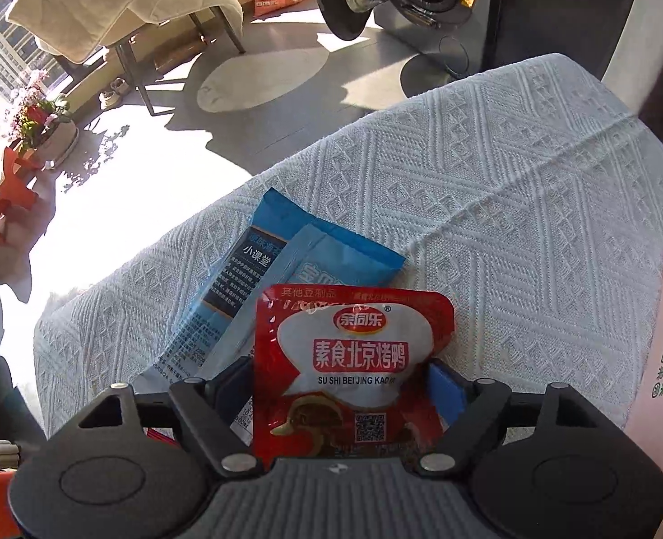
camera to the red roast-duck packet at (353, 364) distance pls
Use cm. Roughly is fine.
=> The z-distance from the camera to the red roast-duck packet at (353, 364) is 12 cm.
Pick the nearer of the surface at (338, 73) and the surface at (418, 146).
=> Of the surface at (418, 146) and the surface at (338, 73), the one nearer the lens is the surface at (418, 146).
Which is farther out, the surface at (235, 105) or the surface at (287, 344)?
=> Of the surface at (235, 105) and the surface at (287, 344), the more remote from the camera is the surface at (235, 105).
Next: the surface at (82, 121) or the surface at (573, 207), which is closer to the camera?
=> In the depth comparison of the surface at (82, 121) and the surface at (573, 207), the closer one is the surface at (573, 207).
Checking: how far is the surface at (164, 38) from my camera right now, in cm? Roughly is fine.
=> From the lens, the surface at (164, 38) is about 129 cm away.
